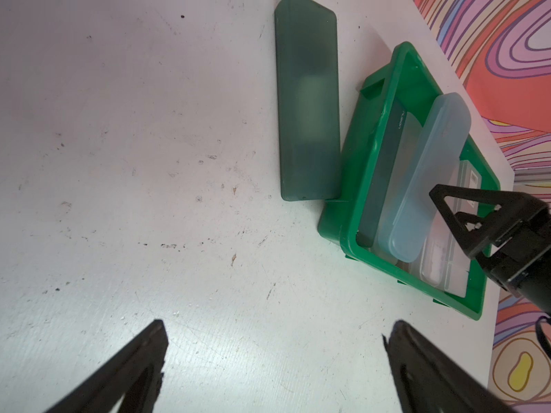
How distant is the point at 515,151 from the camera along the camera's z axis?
64.9 centimetres

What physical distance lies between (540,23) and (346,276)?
0.530 metres

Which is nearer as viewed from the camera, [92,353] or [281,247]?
[92,353]

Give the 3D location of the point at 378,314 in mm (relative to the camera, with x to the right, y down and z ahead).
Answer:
(155, 151, 347)

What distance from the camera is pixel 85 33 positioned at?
16.4 centimetres

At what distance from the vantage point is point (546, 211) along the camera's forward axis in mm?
197

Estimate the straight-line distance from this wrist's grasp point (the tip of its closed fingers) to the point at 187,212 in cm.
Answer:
13.9

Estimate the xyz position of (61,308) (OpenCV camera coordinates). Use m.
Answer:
(-0.147, 0.066, 0.161)

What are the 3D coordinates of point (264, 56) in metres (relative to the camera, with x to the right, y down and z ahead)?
(-0.011, -0.147, 0.240)

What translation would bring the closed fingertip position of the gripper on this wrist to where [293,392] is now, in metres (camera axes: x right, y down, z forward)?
(0.020, 0.149, 0.170)

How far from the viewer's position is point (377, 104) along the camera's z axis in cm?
27.0

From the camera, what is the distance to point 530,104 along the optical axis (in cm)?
51.8

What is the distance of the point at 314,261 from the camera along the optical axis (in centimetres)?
28.0

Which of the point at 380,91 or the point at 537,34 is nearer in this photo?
the point at 380,91

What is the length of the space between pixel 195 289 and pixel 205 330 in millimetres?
38

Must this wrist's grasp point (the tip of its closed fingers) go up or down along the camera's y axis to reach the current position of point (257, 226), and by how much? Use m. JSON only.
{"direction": "up", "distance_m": 0.030}

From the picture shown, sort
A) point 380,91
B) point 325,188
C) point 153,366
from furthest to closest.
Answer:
point 380,91 → point 325,188 → point 153,366

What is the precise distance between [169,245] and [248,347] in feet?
0.409

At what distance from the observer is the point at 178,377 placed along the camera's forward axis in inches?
7.90

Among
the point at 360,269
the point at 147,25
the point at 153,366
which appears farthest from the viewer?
the point at 360,269

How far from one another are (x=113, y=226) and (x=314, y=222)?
7.79 inches

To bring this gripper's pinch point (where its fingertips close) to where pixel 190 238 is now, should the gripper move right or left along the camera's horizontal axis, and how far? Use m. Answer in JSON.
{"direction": "left", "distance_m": 0.075}

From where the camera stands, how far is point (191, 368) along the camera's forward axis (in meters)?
0.206

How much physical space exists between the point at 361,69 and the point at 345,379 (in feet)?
1.302

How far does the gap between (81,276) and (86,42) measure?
15.6 centimetres

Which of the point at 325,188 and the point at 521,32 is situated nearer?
the point at 325,188

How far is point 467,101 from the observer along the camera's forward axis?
0.506 meters
